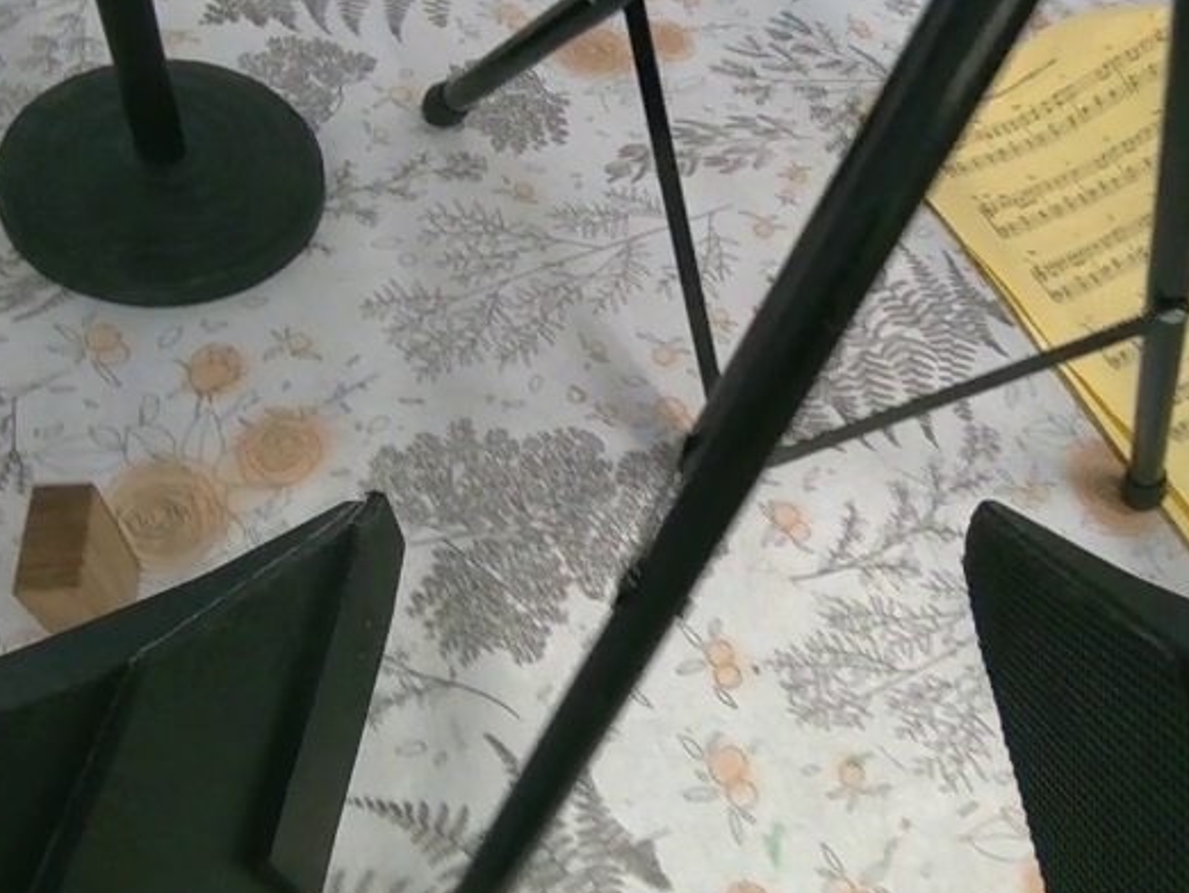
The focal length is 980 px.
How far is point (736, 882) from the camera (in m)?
0.299
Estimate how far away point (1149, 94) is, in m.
0.532
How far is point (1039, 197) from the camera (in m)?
0.505
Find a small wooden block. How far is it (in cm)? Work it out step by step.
Location: (76, 582)
Edge pixels: (16, 578), (118, 527)
Size in the image = √((118 − 16)² + (578 − 527)²) = 114 px
Physical size ≈ 2.9 cm
Depth = focal length × physical size ÷ size in the image = 980 × 2.9 ÷ 114 = 24.9 cm
